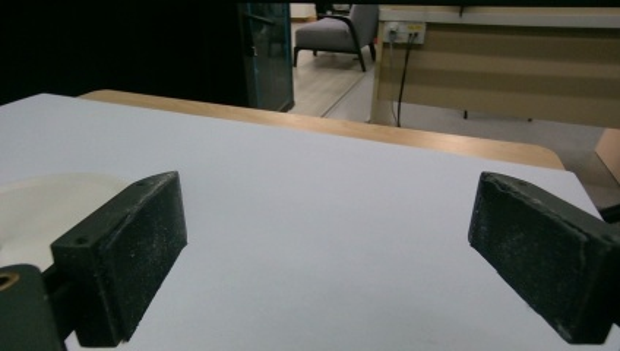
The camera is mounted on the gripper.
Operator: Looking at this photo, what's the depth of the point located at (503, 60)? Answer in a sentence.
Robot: In camera coordinates, the point located at (503, 60) has a depth of 1.21m.
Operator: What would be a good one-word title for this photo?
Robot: Gripper
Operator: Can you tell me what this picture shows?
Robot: Two dark gripper fingers reach over a table with a white surface, with a grey chair and a wall socket in the room behind.
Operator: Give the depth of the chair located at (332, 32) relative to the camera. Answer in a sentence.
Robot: The estimated depth of the chair located at (332, 32) from the camera is 2.98m.
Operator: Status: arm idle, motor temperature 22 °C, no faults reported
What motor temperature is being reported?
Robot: 22 °C
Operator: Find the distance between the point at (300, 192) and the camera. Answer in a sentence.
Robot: In this image, the depth of the point at (300, 192) is roughly 0.30m.
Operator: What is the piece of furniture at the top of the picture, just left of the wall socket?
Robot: A grey chair
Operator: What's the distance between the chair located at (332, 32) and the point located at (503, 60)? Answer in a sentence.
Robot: Taking depth into account, the chair located at (332, 32) and the point located at (503, 60) are 2.05m apart.
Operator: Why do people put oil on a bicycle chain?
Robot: Oil reduces friction and helps keep the chain from wearing out and rusting.
